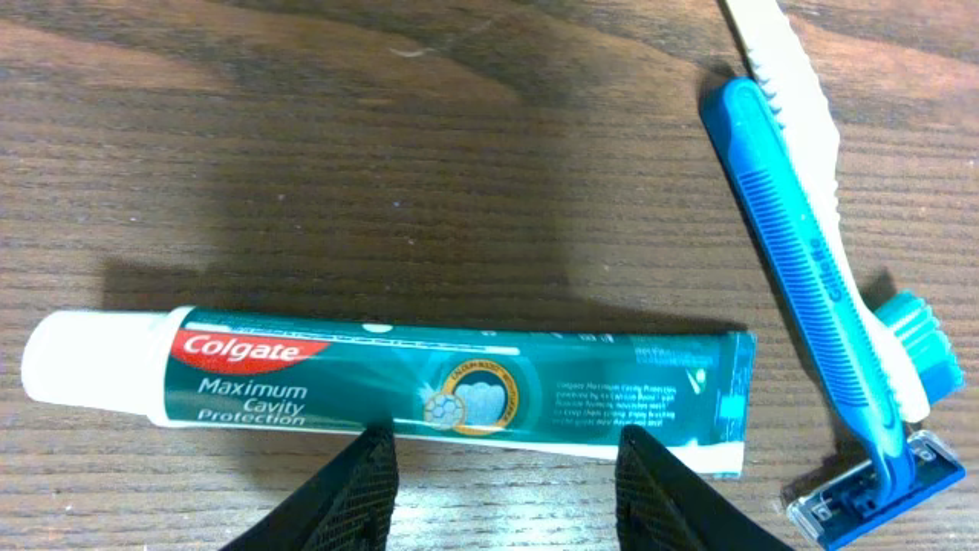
If this photo were rotated 90 degrees clockwise, would the toothpaste tube at pixel [191, 366] end up nearer the top or bottom?
top

The blue razor at pixel [912, 467] is not as close as the toothpaste tube at pixel [191, 366] to which side edge of the photo, left or right?
left

